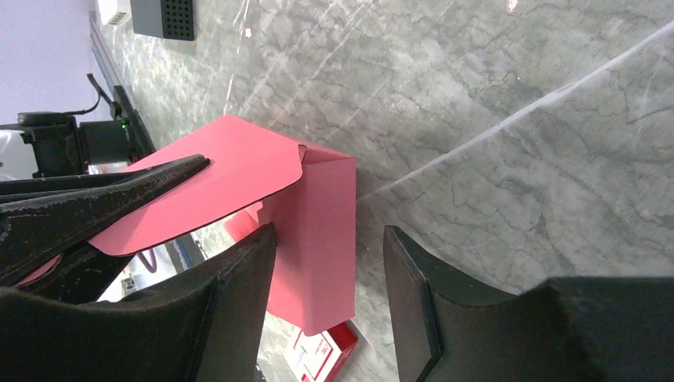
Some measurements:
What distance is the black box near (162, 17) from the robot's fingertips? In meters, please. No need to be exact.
0.25 m.
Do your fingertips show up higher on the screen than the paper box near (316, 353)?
Yes.
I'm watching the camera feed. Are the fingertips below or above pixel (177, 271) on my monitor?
Above.
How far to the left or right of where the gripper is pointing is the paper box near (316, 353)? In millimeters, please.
11 mm to the left.
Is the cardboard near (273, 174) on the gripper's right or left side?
Left.
